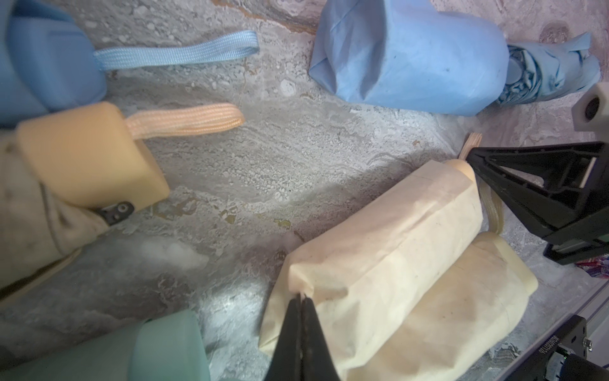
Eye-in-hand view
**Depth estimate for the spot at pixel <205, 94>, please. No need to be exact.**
About 5 inches from the camera.

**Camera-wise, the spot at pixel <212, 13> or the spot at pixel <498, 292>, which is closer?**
The closer one is the spot at pixel <212, 13>.

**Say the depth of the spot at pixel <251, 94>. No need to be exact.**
Roughly 5 inches from the viewpoint.

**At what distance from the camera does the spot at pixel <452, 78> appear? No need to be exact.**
Estimated at 5 inches.

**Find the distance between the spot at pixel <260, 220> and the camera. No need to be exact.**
Maybe 5 inches.

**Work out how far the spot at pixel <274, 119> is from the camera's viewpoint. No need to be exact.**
Its depth is about 5 inches.

